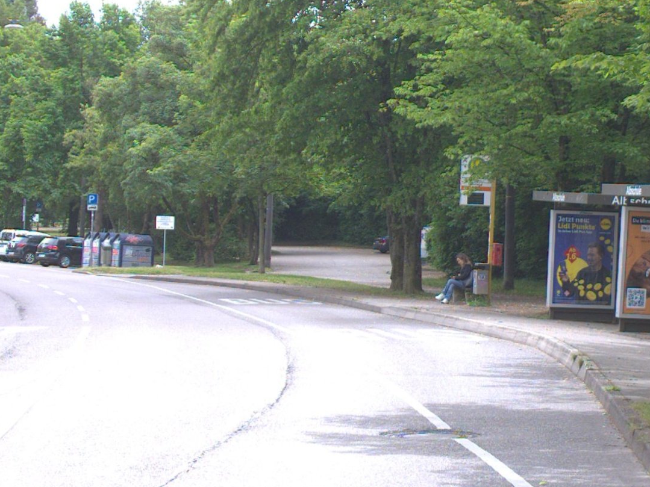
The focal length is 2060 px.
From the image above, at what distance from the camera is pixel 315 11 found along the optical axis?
178ft

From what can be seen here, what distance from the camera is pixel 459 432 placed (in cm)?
1701

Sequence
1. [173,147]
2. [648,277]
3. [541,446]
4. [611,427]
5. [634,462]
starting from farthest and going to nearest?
[173,147]
[648,277]
[611,427]
[541,446]
[634,462]

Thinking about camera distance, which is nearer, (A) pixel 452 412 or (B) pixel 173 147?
(A) pixel 452 412

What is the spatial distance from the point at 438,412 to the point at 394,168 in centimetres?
3833

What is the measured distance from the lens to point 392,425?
17.7 metres

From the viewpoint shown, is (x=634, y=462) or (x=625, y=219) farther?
(x=625, y=219)

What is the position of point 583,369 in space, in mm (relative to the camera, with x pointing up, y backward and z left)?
(-1520, -24932, -3132)

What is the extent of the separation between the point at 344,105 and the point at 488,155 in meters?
7.67

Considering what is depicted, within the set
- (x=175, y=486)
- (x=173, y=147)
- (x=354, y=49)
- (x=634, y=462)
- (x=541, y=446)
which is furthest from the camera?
(x=173, y=147)

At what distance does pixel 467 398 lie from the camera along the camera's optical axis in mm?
20316

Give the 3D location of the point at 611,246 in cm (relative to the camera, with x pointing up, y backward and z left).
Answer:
(-5, -3974, -554)

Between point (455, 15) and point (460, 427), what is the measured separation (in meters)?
27.3

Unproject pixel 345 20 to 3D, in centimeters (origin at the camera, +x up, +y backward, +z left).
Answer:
(571, -5321, -53)

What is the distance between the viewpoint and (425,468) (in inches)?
551

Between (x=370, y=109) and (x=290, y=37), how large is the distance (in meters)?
2.95

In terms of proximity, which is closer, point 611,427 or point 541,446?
point 541,446

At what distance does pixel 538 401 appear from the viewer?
2004cm

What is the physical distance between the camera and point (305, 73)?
56395mm

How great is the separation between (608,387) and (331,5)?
3334 centimetres

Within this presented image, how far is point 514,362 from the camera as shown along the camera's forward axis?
26.3 metres

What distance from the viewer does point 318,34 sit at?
175 ft

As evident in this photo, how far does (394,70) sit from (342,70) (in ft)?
7.00
